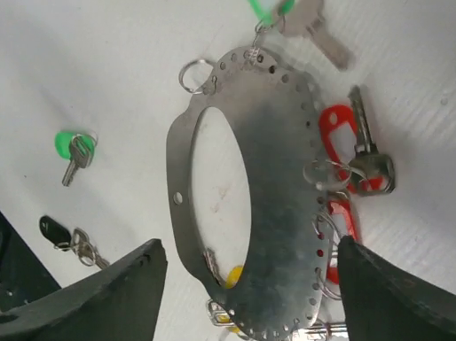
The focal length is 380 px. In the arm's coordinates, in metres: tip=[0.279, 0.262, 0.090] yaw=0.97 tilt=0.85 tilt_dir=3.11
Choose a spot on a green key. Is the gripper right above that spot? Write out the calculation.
Green key: pixel (64, 136)
Spot straight below the gripper: (319, 211)
Error right in the image ≈ -0.222 m
Error up in the image ≈ 0.037 m
Image right, in the arm's axes = (cos(yaw), sin(yaw)) = (cos(0.97), sin(0.97)) = (0.565, 0.825)
Image up, in the arm's axes = (-sin(yaw), cos(yaw)) = (-0.825, 0.565)
Move = error right * image right + error up * image up = -0.222 * (0.565, 0.825) + 0.037 * (-0.825, 0.565) = (-0.156, -0.162) m
New position = tip + move = (0.279, 0.262) + (-0.156, -0.162) = (0.123, 0.100) m
Distance to move = sqrt((-0.156)^2 + (-0.162)^2) = 0.225 m
Lined up (within 0.02 m)? 0.225 >= 0.02, so no
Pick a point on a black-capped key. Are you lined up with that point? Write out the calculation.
Black-capped key: pixel (53, 231)
Spot straight below the gripper: (319, 211)
Error right in the image ≈ -0.257 m
Error up in the image ≈ -0.049 m
Image right, in the arm's axes = (cos(yaw), sin(yaw)) = (cos(0.97), sin(0.97)) = (0.565, 0.825)
Image up, in the arm's axes = (-sin(yaw), cos(yaw)) = (-0.825, 0.565)
Move = error right * image right + error up * image up = -0.257 * (0.565, 0.825) + (-0.049) * (-0.825, 0.565) = (-0.105, -0.240) m
New position = tip + move = (0.279, 0.262) + (-0.105, -0.240) = (0.174, 0.022) m
Distance to move = sqrt((-0.105)^2 + (-0.240)^2) = 0.262 m
Lined up (within 0.02 m)? 0.262 >= 0.02, so no
